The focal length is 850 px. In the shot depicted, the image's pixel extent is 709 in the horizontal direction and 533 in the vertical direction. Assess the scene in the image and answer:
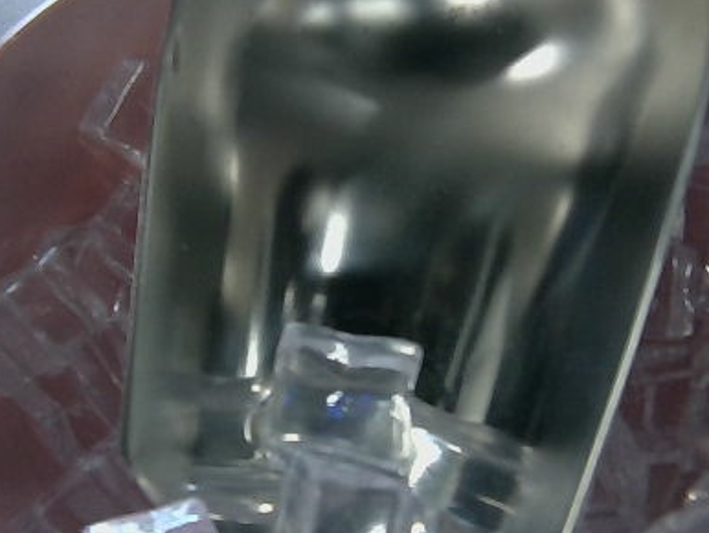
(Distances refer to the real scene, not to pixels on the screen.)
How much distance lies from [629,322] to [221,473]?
7.6 centimetres

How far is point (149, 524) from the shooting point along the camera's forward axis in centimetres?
12.9

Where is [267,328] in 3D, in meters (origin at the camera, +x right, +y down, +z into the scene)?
(-0.017, 0.012, 0.168)

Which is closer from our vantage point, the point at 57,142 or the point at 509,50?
the point at 509,50

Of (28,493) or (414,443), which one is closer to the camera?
(414,443)

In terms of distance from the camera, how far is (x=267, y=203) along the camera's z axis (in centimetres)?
17.2

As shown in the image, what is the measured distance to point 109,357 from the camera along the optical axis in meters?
0.194

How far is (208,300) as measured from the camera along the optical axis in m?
0.171

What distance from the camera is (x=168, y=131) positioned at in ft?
0.558

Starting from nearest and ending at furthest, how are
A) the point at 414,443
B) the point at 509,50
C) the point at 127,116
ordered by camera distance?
the point at 414,443, the point at 509,50, the point at 127,116

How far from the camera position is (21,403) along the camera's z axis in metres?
0.186

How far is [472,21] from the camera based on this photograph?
168 mm

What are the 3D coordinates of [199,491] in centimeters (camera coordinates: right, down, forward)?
(-2.8, 4.0, 15.0)

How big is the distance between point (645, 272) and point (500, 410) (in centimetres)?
3.5

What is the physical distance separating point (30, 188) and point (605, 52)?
0.447 feet

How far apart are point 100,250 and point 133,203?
2.1 centimetres

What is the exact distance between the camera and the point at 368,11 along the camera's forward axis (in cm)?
17.2

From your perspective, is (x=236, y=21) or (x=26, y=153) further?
(x=26, y=153)

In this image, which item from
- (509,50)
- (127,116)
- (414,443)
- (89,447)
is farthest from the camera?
(127,116)

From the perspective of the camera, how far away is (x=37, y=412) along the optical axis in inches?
7.36

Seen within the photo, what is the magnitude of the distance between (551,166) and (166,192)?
7.5 cm

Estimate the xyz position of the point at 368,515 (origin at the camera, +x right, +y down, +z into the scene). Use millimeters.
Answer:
(2, 37, 126)

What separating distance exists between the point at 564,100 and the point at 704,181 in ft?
0.149
